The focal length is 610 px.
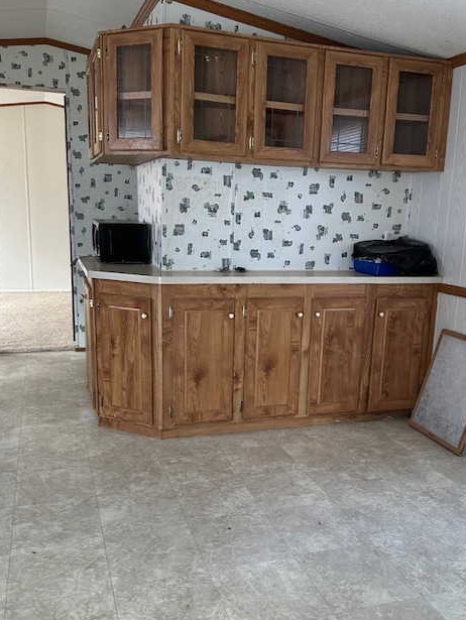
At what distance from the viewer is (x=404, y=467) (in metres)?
3.24

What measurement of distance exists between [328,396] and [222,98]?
6.19 ft

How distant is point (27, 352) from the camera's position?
5447mm

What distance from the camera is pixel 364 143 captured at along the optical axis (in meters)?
3.71

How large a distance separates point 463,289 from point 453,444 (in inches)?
36.8

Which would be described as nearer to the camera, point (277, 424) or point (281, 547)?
point (281, 547)

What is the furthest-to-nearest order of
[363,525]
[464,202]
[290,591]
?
1. [464,202]
2. [363,525]
3. [290,591]

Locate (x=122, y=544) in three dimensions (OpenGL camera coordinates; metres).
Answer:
(-0.45, -0.95, -2.44)

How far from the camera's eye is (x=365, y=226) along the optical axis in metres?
4.18

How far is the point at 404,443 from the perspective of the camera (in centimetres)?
358

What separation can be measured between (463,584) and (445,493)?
766 mm

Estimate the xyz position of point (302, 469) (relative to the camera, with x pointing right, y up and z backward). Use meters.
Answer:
(0.37, -0.85, -3.19)

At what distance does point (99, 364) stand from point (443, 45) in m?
2.74

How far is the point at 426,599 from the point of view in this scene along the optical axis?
2116 millimetres

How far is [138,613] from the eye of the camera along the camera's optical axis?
6.66 feet

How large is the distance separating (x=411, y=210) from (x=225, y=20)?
1.73 m

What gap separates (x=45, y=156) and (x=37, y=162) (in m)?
0.13

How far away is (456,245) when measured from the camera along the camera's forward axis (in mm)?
3739

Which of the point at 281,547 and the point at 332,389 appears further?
the point at 332,389

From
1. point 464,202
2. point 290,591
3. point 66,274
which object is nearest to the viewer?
point 290,591

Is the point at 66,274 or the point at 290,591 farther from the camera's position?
the point at 66,274

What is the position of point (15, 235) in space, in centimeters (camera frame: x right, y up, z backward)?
(-284, 97, -814)

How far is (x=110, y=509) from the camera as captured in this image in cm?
272
